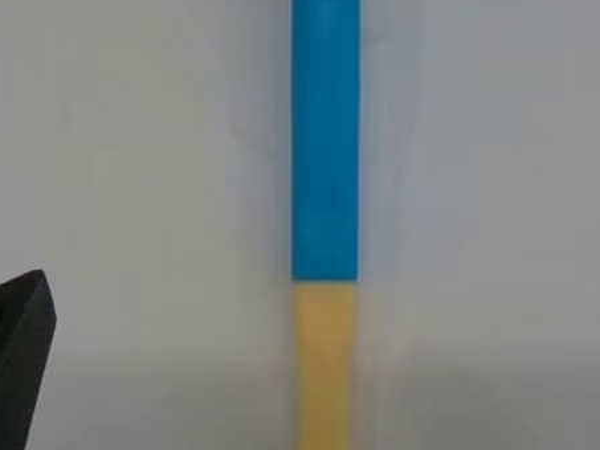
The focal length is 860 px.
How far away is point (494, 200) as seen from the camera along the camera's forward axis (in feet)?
0.654

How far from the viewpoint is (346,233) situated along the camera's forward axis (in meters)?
0.184

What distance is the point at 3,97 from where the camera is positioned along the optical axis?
0.676 ft

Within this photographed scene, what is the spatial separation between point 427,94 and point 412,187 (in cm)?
2.2

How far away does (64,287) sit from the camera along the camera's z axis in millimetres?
201

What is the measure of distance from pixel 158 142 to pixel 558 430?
0.115 m

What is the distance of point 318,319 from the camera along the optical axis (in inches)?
7.34

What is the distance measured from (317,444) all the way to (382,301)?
3.6cm

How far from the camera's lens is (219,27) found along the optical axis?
20.6cm

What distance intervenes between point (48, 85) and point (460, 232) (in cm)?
10.2

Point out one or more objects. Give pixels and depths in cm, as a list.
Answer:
- spoon (325, 377): 18.9 cm

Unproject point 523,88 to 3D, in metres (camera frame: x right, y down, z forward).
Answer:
(0.052, -0.031, 0.202)

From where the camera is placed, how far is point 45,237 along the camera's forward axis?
7.96 inches

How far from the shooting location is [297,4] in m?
0.189

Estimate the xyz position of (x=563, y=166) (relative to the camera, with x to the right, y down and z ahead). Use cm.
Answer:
(6.1, -1.3, 20.0)
